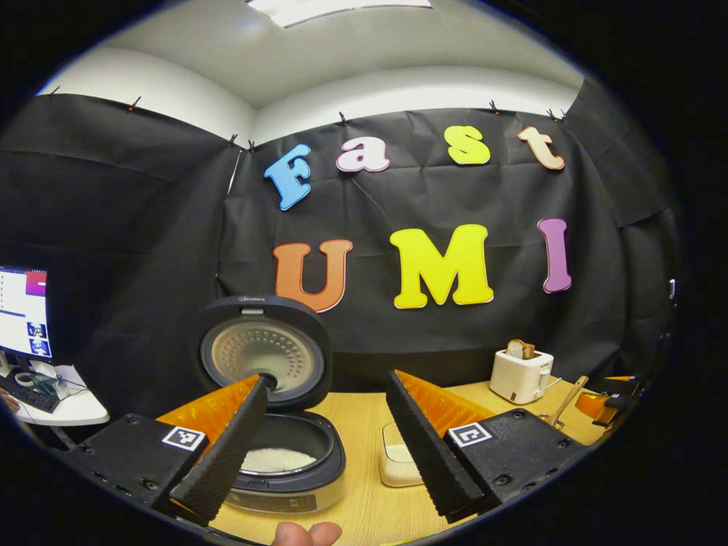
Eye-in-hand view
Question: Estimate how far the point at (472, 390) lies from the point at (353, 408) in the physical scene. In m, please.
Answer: 0.39 m

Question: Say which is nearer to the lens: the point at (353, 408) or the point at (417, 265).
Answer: the point at (353, 408)

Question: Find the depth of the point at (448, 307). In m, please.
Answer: 0.72 m

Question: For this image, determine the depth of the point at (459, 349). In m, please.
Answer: 0.70 m

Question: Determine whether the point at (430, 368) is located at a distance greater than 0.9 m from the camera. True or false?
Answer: false

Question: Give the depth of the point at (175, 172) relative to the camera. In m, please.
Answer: 0.69 m

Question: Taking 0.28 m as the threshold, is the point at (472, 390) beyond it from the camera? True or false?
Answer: true

